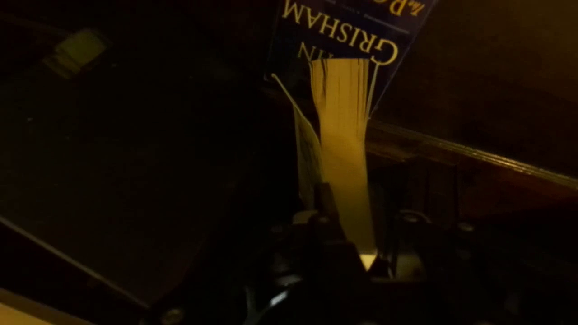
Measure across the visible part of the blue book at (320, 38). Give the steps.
Real size ≈ 10.5 cm
Opposite edges: (275, 30), (404, 55)
Size in pixels = √((404 − 275)² + (55 − 30)²) = 131 px
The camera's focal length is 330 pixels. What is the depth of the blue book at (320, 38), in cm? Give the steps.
Distance from the camera = focal length × real size / size in pixels = 330 × 10.5 / 131 = 26.5 cm
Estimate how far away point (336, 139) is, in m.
0.181
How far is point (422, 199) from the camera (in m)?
0.299
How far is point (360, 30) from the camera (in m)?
0.249
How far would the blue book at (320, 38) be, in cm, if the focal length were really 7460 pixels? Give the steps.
Distance from the camera = focal length × real size / size in pixels = 7460 × 10.5 / 131 = 597.9 cm
